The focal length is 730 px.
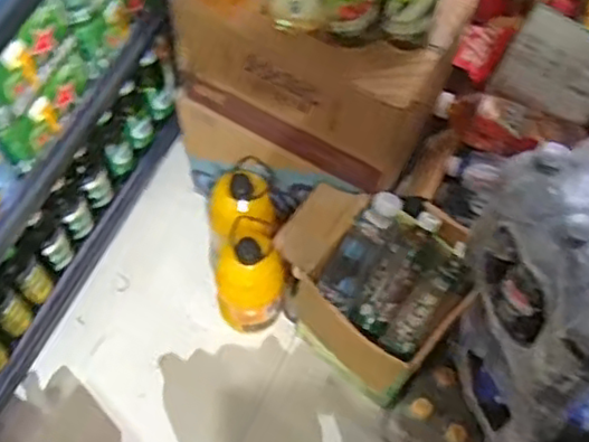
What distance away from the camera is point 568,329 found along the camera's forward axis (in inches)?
28.68

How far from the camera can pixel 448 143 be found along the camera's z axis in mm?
1200

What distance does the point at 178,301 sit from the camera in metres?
1.453

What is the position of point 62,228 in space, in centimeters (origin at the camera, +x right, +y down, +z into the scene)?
(-40.1, 1.3, 123.5)

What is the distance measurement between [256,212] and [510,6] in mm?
627

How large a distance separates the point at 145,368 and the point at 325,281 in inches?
16.67

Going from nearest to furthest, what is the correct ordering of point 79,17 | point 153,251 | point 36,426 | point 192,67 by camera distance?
point 79,17
point 192,67
point 36,426
point 153,251

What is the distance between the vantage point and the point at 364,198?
3.717 feet

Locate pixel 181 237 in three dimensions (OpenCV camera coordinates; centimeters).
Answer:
(-23.6, 3.5, 151.8)

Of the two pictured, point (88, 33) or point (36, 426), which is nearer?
point (88, 33)

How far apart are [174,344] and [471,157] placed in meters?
0.648

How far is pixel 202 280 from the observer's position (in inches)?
57.78

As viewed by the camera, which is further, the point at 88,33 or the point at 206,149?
the point at 206,149

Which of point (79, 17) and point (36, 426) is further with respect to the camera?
point (36, 426)

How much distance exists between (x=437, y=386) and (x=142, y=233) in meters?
0.688

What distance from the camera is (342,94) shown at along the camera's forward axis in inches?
39.34

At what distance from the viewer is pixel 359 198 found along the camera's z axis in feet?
3.720

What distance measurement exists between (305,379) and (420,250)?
0.401 m

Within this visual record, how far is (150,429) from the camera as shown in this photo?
4.354 ft

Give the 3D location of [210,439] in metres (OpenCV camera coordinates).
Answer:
(-0.153, 0.397, 1.322)

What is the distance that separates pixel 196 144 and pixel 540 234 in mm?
736

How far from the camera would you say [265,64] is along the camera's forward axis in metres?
1.024

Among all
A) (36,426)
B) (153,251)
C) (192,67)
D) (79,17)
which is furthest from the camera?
(153,251)
